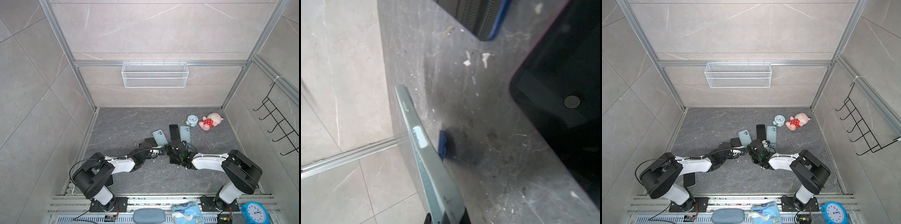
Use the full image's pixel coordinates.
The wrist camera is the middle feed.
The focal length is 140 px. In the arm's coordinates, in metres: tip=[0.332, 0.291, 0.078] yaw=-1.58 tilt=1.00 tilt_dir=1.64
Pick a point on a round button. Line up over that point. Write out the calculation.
Round button: pixel (572, 102)
Going straight down, the gripper lands at: (517, 169)
Gap right in the image: about 0.020 m
Gap up in the image: about 0.065 m
Image right, in the arm's axes = (cos(yaw), sin(yaw)) = (cos(-1.58), sin(-1.58)) = (-0.009, -1.000)
Image up, in the arm's axes = (-sin(yaw), cos(yaw)) = (1.000, -0.009)
Move = gap right * image right + gap up * image up = 0.020 * (-0.009, -1.000) + 0.065 * (1.000, -0.009) = (0.065, -0.021) m
New position = tip + move = (0.332, 0.291) + (0.065, -0.021) = (0.397, 0.270) m
Distance to move = sqrt(0.065^2 + (-0.021)^2) = 0.068 m
Lined up before moving (within 0.02 m)? 0.068 >= 0.02, so no
